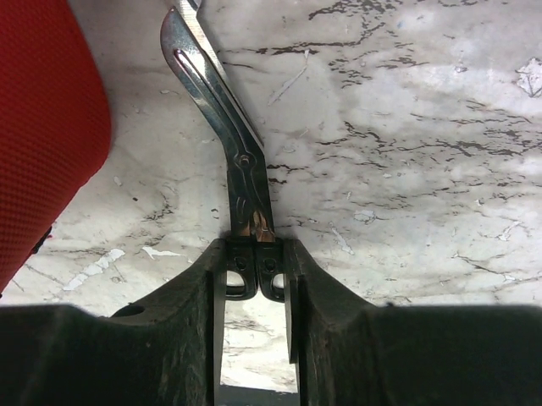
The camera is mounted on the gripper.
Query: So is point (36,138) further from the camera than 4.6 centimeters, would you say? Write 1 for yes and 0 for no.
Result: 1
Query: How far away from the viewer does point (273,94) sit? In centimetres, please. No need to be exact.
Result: Somewhere near 10 centimeters.
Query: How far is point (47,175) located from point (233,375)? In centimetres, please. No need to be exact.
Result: Approximately 23 centimeters.
